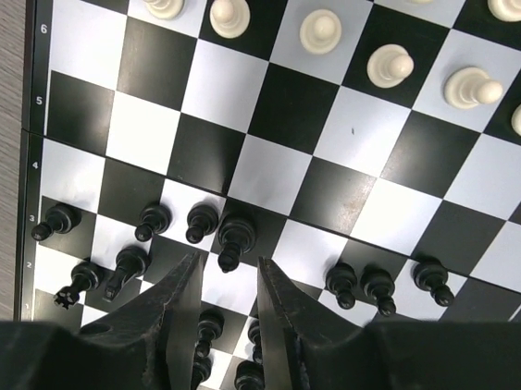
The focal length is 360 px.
The white pawn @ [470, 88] would end up on which side, left or right, if the picture were turned through 180°? Return JSON. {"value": "left"}
To tow the white pawn closer to the centre of the photo, which side of it should the rope be tied to, right or left? Return JSON. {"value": "left"}
